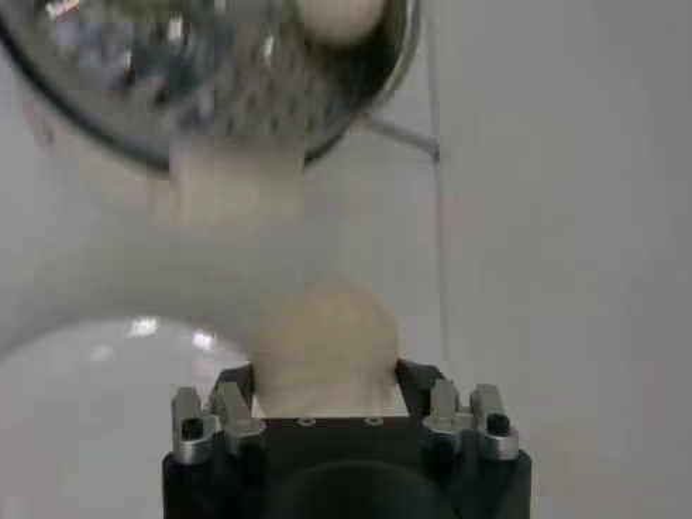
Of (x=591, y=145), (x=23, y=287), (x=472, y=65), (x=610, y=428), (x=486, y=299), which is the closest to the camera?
(x=23, y=287)

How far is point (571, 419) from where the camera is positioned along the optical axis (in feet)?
1.479

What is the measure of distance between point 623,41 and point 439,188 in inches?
9.54

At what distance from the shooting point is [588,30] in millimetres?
482

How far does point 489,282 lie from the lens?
0.546m

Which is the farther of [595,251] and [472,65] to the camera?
[472,65]

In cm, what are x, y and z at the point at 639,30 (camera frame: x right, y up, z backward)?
(26.4, 20.7, -44.3)

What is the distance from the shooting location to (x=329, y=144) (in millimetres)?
346

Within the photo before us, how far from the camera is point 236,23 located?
356 mm

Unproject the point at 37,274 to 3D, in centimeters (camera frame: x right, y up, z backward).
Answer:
(-27.0, -1.3, -38.2)

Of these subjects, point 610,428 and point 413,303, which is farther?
point 413,303

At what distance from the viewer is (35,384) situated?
1.175 ft

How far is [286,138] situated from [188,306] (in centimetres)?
19.2

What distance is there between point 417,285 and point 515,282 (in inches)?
4.49

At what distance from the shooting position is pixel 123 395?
0.394 metres

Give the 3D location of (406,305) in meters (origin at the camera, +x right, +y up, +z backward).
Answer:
(0.072, -0.055, -0.568)

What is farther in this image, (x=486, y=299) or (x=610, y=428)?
(x=486, y=299)

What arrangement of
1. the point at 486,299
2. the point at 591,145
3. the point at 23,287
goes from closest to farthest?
the point at 23,287 → the point at 591,145 → the point at 486,299

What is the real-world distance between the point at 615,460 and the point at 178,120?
17.84 inches

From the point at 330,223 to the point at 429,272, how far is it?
0.147 metres

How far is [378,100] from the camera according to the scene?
1.098 ft

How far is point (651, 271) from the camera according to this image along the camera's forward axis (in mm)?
412

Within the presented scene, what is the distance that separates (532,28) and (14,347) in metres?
0.611
